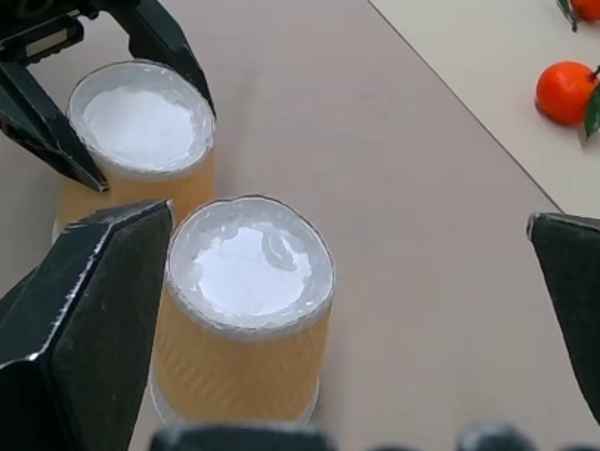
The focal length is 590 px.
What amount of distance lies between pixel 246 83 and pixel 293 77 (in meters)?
0.033

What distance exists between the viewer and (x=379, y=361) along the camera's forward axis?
25.6cm

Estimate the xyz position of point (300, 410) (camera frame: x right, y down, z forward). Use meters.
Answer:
(0.001, 0.065, 0.212)

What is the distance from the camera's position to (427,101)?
0.384 m

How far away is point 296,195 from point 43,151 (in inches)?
5.47

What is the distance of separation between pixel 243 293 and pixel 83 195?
0.086 m

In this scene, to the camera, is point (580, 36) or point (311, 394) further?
point (580, 36)

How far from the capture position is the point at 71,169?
0.209 meters

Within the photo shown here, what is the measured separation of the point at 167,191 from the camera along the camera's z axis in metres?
0.221

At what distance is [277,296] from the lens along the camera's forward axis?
0.587 ft

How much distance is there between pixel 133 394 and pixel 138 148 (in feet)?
0.489

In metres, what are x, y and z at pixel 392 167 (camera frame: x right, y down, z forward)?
(0.054, -0.034, 0.340)

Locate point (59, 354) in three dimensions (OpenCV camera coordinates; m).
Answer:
(-0.024, 0.013, 0.060)

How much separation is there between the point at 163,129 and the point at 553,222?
16.4cm

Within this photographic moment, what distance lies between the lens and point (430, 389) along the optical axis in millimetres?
251

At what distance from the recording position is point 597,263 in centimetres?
8.1

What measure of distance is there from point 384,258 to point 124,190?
137 mm

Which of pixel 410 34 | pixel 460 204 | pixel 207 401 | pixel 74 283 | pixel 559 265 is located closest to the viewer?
pixel 74 283

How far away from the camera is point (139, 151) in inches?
8.49

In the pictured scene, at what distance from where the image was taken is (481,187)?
1.118 ft

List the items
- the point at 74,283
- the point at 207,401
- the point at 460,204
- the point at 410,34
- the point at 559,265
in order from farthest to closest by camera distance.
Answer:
1. the point at 410,34
2. the point at 460,204
3. the point at 207,401
4. the point at 559,265
5. the point at 74,283

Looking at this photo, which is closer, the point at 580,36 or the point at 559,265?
the point at 559,265

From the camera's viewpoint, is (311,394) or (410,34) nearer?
(311,394)
